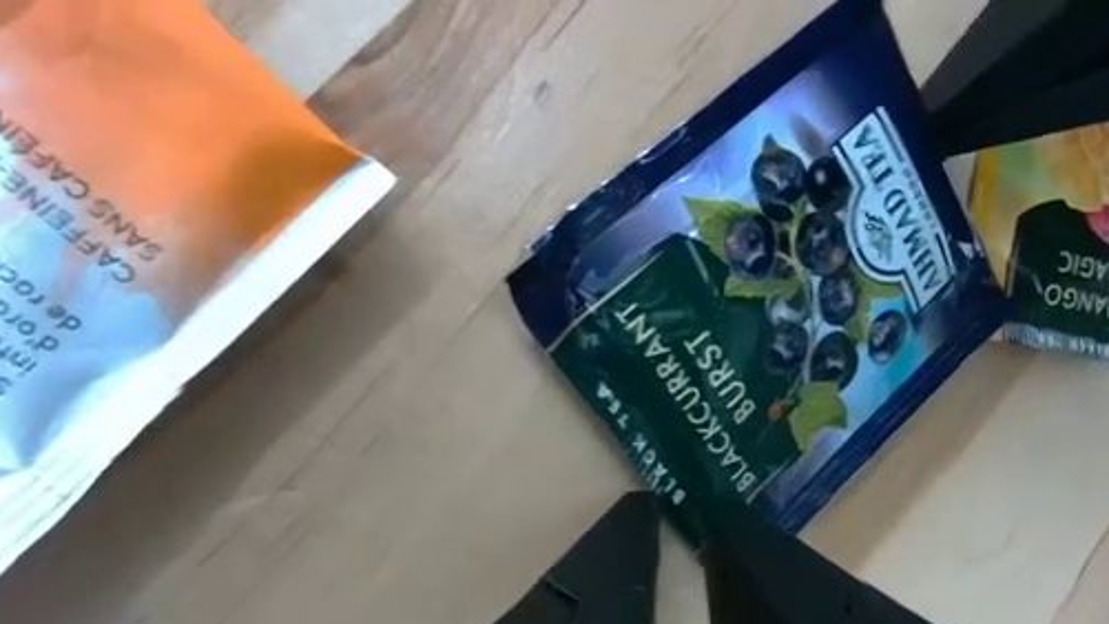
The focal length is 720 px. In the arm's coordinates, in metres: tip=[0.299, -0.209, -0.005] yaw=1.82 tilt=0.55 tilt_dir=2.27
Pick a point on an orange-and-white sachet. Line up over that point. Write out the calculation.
Orange-and-white sachet: pixel (89, 264)
Going straight down, the gripper lands at: (688, 529)
Error right in the image ≈ -0.071 m
Error up in the image ≈ 0.038 m
Image right, in the arm's axes = (cos(yaw), sin(yaw)) = (cos(1.82), sin(1.82)) = (-0.247, 0.969)
Image up, in the arm's axes = (-sin(yaw), cos(yaw)) = (-0.969, -0.247)
Move = error right × image right + error up × image up = -0.071 × (-0.247, 0.969) + 0.038 × (-0.969, -0.247) = (-0.019, -0.078) m
Goal = tip + move = (0.299, -0.209) + (-0.019, -0.078) = (0.280, -0.287) m
Length of the move = √((-0.019)² + (-0.078)²) = 0.080 m
Lined up before moving (within 0.02 m)? 0.080 ≥ 0.02, so no
